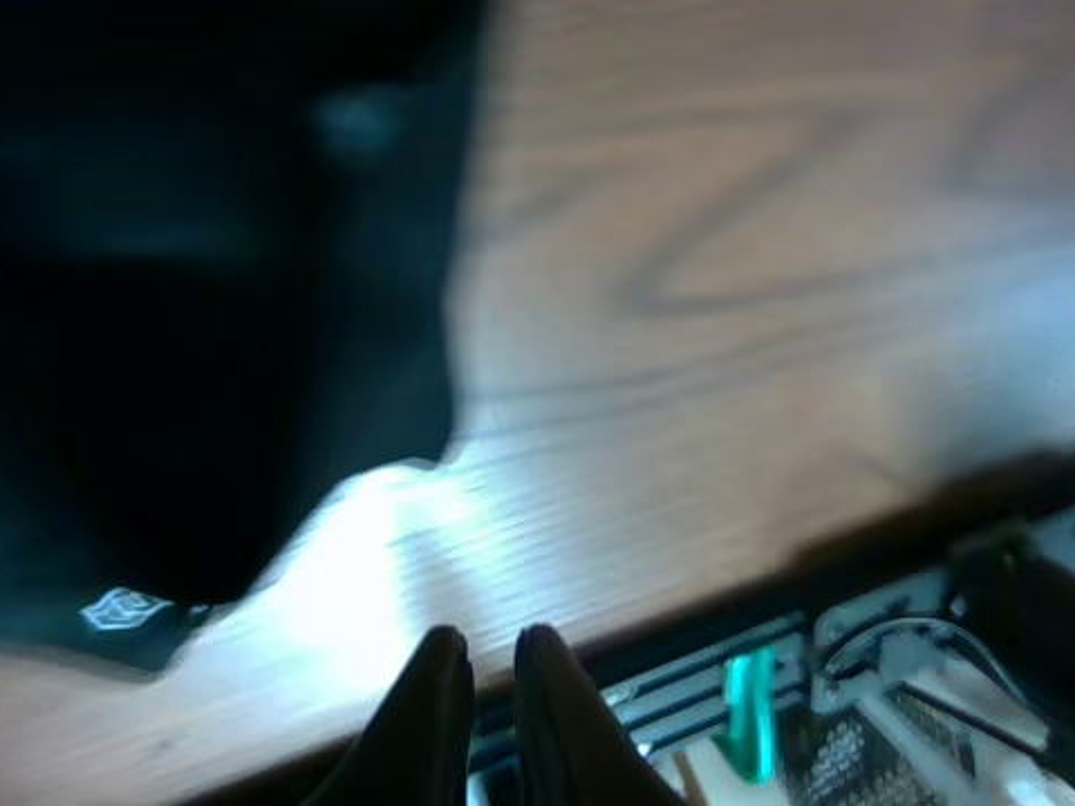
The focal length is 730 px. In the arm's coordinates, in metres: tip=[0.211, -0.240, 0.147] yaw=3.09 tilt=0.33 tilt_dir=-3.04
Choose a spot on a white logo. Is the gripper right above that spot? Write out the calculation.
White logo: at (122, 612)
Going straight down, the gripper lands at: (338, 331)
Error right in the picture ≈ -0.077 m
Error up in the picture ≈ -0.085 m
Picture right, in the arm's axes = (cos(yaw), sin(yaw)) = (cos(3.09), sin(3.09)) = (-0.999, 0.052)
Picture up, in the arm's axes = (-sin(yaw), cos(yaw)) = (-0.052, -0.999)
Move = error right * picture right + error up * picture up = -0.077 * (-0.999, 0.052) + (-0.085) * (-0.052, -0.999) = (0.081, 0.081) m
Goal = tip + move = (0.211, -0.240) + (0.081, 0.081) = (0.292, -0.159) m
Length of the move = sqrt(0.081^2 + 0.081^2) = 0.115 m
Lined up (within 0.02 m)? 0.115 >= 0.02, so no
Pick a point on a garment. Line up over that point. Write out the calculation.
Garment: at (117, 193)
Going straight down, the gripper lands at: (338, 331)
Error right in the picture ≈ -0.055 m
Error up in the picture ≈ 0.043 m
Picture right, in the arm's axes = (cos(yaw), sin(yaw)) = (cos(3.09), sin(3.09)) = (-0.999, 0.052)
Picture up, in the arm's axes = (-sin(yaw), cos(yaw)) = (-0.052, -0.999)
Move = error right * picture right + error up * picture up = -0.055 * (-0.999, 0.052) + 0.043 * (-0.052, -0.999) = (0.053, -0.046) m
Goal = tip + move = (0.211, -0.240) + (0.053, -0.046) = (0.264, -0.286) m
Length of the move = sqrt(0.053^2 + (-0.046)^2) = 0.070 m
Lined up before moving (within 0.02 m)? 0.070 >= 0.02, so no
